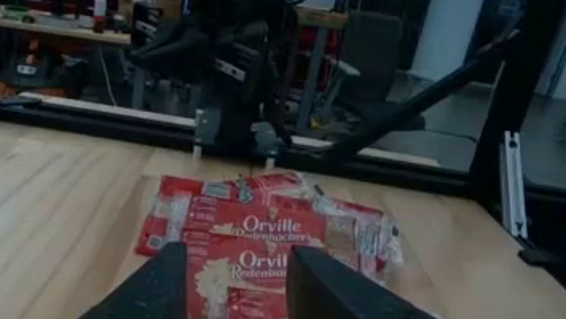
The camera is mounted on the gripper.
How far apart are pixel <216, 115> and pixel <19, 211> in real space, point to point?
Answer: 15 inches
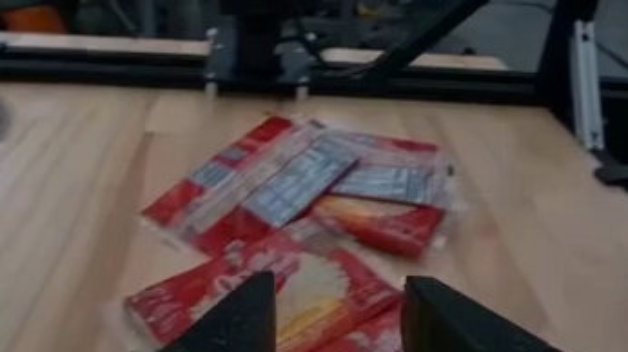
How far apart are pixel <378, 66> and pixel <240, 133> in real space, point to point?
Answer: 8 inches
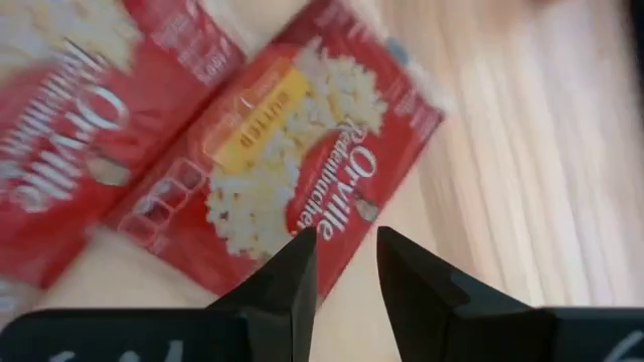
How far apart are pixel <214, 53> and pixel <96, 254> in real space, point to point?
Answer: 4 inches
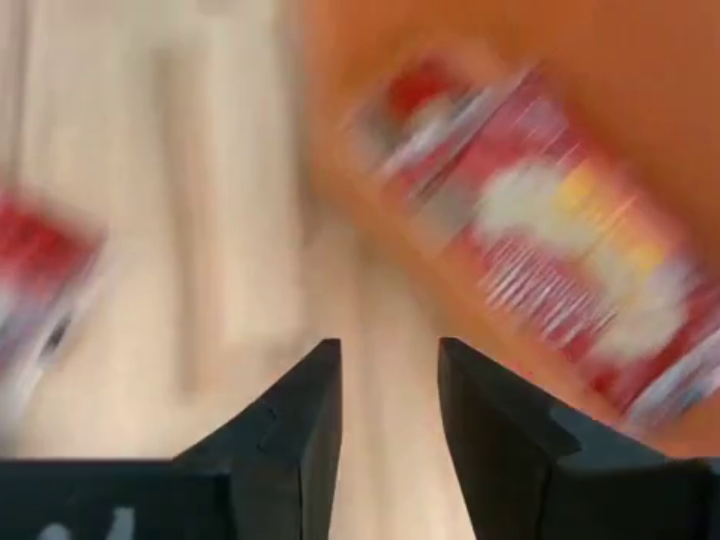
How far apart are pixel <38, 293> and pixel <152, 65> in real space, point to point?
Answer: 6 inches
